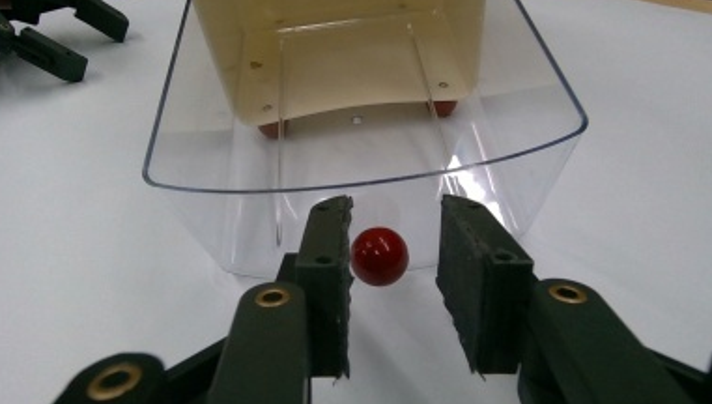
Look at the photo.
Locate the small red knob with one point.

(380, 255)

